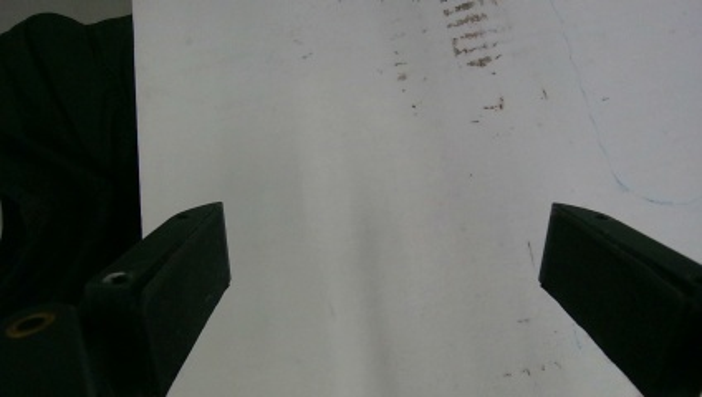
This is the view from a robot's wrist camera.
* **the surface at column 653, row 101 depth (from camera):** 9.3 inches
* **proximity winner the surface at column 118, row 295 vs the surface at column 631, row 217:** the surface at column 118, row 295
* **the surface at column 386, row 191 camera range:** 9.0 inches
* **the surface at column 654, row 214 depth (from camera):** 8.6 inches
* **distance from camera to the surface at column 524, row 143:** 9.1 inches
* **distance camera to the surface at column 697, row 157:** 8.9 inches
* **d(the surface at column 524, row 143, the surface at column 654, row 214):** 3.5 inches
